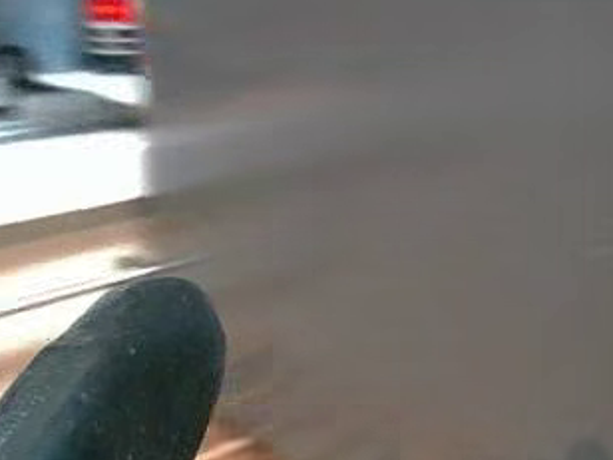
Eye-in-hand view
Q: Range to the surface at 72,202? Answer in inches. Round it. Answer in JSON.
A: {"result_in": 21}
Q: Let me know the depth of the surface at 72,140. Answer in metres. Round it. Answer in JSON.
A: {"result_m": 0.52}
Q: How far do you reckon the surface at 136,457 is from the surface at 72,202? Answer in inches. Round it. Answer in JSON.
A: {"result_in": 18}
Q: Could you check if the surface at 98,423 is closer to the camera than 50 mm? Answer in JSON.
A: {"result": false}
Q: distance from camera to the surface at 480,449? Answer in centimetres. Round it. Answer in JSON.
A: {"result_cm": 33}
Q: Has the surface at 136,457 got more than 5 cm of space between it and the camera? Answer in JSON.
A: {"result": true}
